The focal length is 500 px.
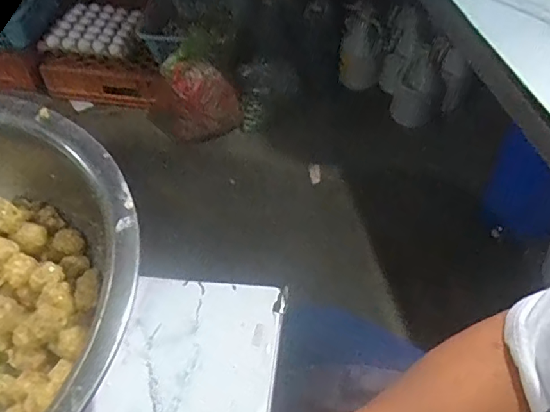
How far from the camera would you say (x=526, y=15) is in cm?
80.2

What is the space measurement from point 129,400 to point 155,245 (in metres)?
1.379

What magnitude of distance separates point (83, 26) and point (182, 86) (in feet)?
1.593

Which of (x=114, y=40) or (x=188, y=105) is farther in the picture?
(x=114, y=40)

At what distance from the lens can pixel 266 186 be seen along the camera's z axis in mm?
1519

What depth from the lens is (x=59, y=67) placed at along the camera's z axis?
1.650m

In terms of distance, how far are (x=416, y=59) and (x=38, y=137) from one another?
1185 millimetres

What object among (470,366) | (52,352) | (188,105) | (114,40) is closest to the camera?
(470,366)

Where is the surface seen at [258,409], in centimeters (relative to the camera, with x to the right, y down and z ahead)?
(-1.3, 16.7, 41.2)

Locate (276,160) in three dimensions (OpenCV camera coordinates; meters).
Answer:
(0.007, -0.136, 1.523)

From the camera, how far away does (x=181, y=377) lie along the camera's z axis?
425 mm

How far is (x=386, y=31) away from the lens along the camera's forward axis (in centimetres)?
139.0

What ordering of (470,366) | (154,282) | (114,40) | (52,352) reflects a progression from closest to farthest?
(470,366)
(52,352)
(154,282)
(114,40)

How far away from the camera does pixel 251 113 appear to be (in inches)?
61.89

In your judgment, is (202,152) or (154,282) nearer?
(154,282)

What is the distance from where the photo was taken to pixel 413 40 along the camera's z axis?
1331 mm

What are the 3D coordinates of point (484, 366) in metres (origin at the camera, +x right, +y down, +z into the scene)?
(0.128, 0.098, 0.294)

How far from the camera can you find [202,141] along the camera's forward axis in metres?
1.557

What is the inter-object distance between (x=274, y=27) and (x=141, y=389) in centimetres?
131.9

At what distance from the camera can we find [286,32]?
1.552 m

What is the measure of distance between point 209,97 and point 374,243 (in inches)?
25.34

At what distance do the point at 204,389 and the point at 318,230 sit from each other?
1.107 metres

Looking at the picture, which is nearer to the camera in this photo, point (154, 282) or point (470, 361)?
point (470, 361)
